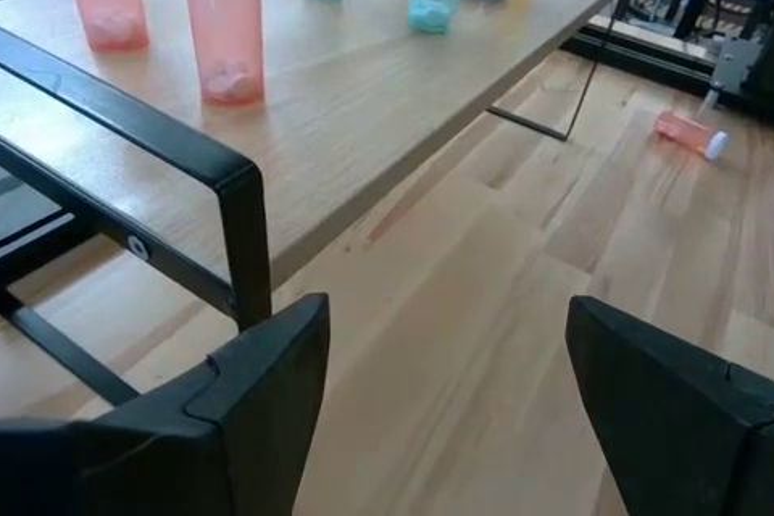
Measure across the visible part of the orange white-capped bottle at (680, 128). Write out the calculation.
Actual span ≈ 6.8 cm
Opposite edges: (657, 116), (722, 149)
Apparent span = √((722 − 657)² + (149 − 116)²) = 73 px
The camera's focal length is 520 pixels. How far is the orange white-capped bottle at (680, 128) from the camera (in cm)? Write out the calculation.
Distance from the camera = focal length × actual span / apparent span = 520 × 6.8 / 73 = 48.4 cm
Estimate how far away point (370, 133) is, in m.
0.18
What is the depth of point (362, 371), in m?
0.28
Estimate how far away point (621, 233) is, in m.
0.39
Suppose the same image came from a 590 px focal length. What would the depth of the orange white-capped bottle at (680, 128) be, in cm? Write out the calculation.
Distance from the camera = focal length × actual span / apparent span = 590 × 6.8 / 73 = 55.0 cm
